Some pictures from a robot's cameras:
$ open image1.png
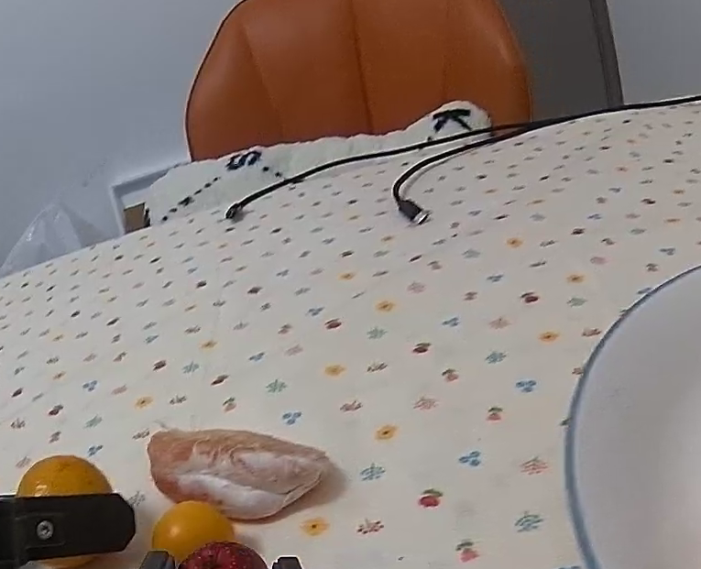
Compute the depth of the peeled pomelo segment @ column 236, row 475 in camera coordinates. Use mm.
206 mm
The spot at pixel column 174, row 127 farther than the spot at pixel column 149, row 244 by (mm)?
1181 mm
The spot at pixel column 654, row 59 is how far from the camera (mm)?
1435 mm
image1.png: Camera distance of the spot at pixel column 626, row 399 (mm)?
175 mm
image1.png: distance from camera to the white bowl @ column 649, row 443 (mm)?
171 mm
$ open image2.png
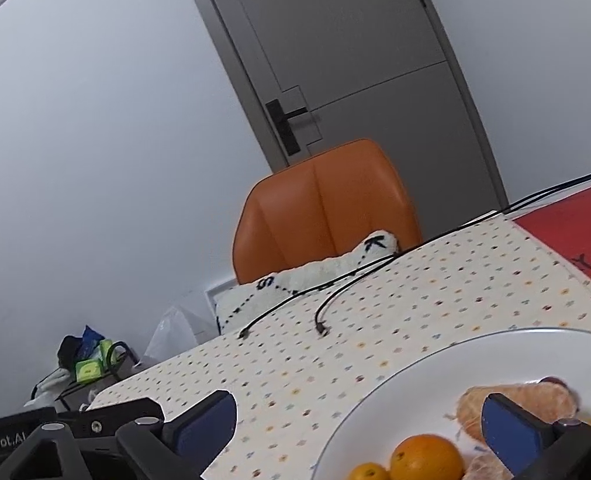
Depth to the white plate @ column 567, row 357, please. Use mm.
221 mm
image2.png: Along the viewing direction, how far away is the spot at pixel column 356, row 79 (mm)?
1674 mm
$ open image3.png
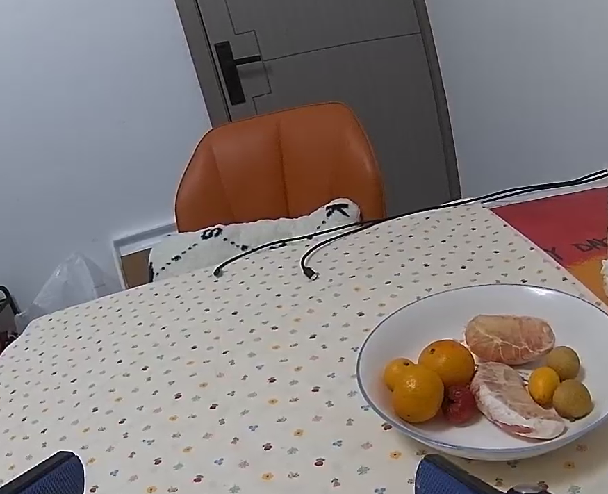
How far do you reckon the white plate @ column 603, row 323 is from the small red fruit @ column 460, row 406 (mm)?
138 mm
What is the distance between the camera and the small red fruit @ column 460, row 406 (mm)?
324 mm
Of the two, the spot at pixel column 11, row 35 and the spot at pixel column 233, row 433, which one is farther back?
the spot at pixel column 11, row 35
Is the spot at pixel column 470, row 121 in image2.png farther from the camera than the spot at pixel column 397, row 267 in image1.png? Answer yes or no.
yes
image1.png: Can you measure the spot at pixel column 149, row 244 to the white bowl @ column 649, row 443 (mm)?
404 mm
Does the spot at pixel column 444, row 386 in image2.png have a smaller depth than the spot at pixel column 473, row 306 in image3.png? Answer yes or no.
yes
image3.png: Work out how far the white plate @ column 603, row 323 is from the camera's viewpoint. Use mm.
348 mm
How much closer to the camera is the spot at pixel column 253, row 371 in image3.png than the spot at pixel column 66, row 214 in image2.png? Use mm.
1380 mm
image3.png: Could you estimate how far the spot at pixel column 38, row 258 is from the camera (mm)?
1881 mm
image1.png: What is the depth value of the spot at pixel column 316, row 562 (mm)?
189 mm
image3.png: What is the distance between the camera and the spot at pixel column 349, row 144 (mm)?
1050 mm
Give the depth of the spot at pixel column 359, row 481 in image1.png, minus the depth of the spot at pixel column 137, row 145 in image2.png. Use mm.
-1552 mm
